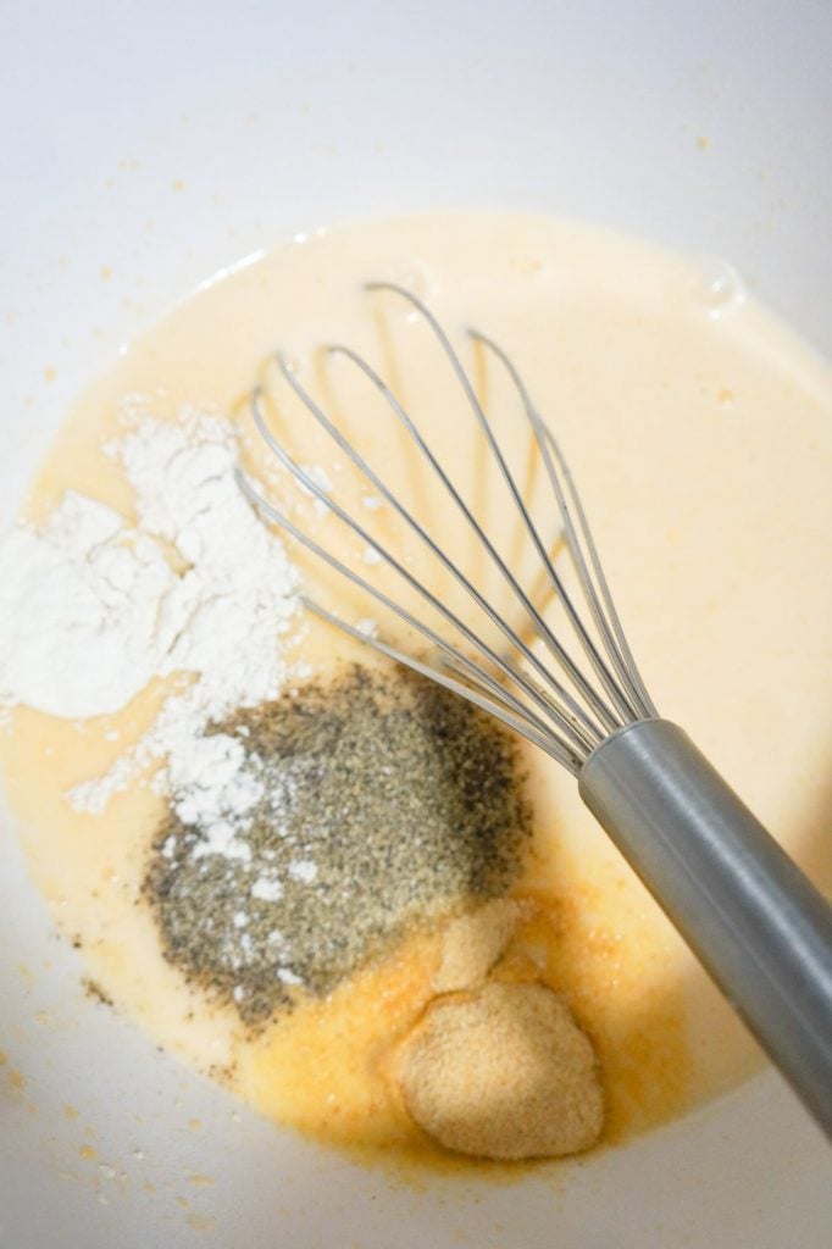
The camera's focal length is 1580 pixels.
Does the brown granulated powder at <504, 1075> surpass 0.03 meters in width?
Yep
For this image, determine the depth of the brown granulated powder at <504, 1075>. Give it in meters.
0.359 meters
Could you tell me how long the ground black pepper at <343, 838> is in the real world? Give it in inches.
3.7 inches
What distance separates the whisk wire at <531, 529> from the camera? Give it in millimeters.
361 millimeters
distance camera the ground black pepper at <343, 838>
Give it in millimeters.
377 millimeters
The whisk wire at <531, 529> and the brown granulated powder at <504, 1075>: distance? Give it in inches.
4.9 inches
